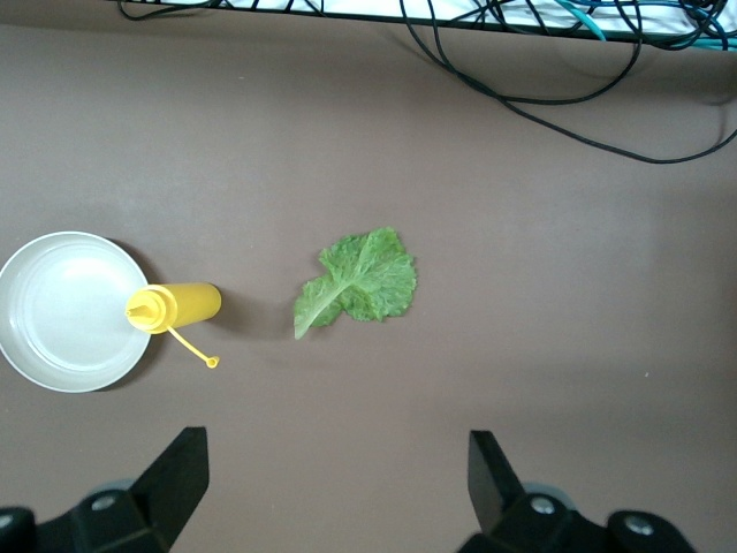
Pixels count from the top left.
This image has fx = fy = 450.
Q: Which of these two is further from the camera: pixel (180, 298), pixel (286, 115)?
A: Pixel (286, 115)
Q: depth of pixel (350, 40)
In cm, please. Roughly is fine.
A: Roughly 56 cm
Q: How far does pixel (39, 250) lie from the point of view of this shot, in cm? Roughly is fine.
A: Roughly 55 cm
Q: Find the depth of pixel (211, 309). In cm, please. Roughly is fine.
A: Roughly 53 cm
Q: Pixel (290, 398) — depth, in cm? Roughly is fine.
A: Roughly 57 cm
Q: What's the length of the vector from pixel (286, 115) to pixel (39, 250), in cm? Roughly is fine.
A: Roughly 35 cm
Q: Tell me the distance from the camera to pixel (285, 298). In cm, please. Roughly is fine.
A: Roughly 57 cm
